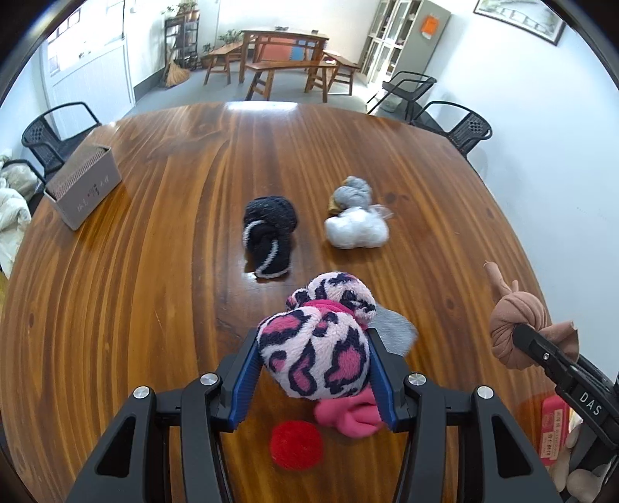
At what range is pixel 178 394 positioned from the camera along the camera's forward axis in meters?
0.066

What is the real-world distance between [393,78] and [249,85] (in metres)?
1.648

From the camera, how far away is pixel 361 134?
0.413 meters

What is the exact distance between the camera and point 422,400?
0.200 ft

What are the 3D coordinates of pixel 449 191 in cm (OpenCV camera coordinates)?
(26.1, -15.5, 38.5)

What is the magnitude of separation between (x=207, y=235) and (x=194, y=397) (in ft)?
0.669

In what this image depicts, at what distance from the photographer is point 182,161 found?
0.282 metres

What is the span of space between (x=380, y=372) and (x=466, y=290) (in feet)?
0.874

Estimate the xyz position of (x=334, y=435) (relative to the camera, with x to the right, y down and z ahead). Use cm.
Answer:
(1.7, 13.8, 16.7)

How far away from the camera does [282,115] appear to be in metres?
0.394

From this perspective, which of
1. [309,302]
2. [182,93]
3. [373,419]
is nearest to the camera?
[309,302]

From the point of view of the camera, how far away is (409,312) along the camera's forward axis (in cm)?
23.9

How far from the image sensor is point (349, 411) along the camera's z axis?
0.159 meters

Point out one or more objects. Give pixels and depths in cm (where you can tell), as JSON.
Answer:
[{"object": "black sock ball", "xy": [270, 236], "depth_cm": 21.0}, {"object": "wooden table", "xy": [154, 271], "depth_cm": 20.1}, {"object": "pink leopard-print sock ball", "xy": [315, 348], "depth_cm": 8.9}, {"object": "red ball", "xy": [295, 445], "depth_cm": 12.9}, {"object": "small grey ball", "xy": [354, 192], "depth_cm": 25.8}, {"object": "grey-brown box", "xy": [82, 186]}]

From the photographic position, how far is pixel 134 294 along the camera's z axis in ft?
0.605

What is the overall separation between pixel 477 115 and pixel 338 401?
2111 mm

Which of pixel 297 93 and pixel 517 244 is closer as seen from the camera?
pixel 517 244

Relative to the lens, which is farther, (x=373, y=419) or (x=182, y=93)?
(x=182, y=93)
